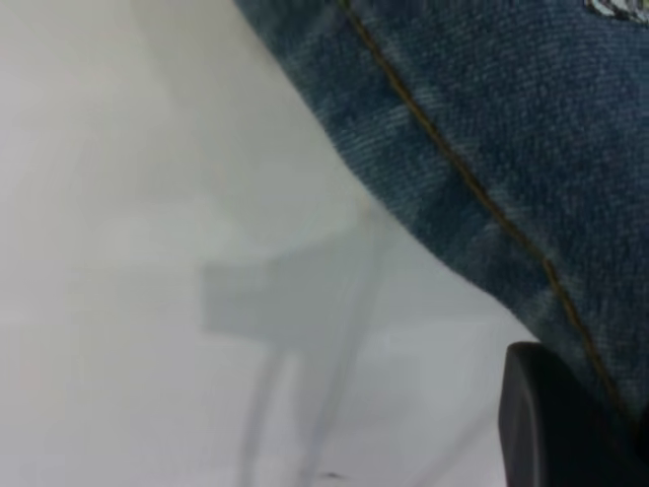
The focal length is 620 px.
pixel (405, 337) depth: 20 centimeters
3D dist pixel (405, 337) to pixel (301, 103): 8 centimeters
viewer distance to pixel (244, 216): 18 centimeters
